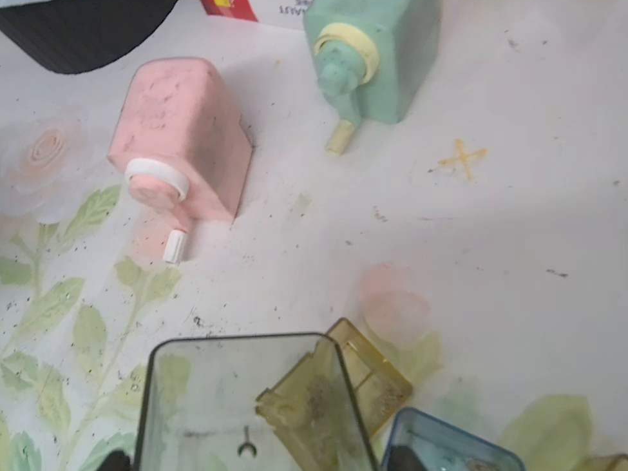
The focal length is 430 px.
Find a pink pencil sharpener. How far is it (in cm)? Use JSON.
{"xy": [179, 150], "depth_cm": 21.9}
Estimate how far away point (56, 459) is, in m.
0.260
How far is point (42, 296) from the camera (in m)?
0.309
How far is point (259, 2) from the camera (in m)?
0.325
